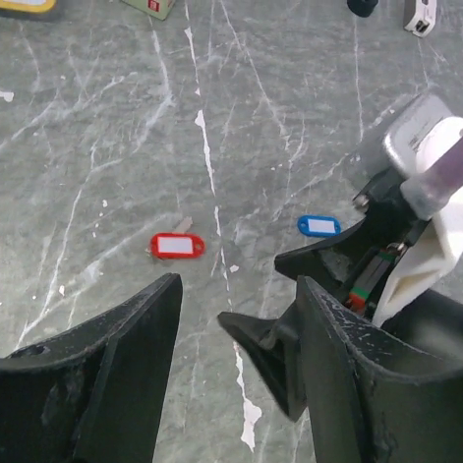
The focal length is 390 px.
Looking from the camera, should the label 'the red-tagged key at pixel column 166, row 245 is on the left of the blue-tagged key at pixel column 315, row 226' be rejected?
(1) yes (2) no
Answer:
(2) no
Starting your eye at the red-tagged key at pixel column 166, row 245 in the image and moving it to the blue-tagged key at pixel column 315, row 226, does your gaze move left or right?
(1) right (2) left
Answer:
(1) right
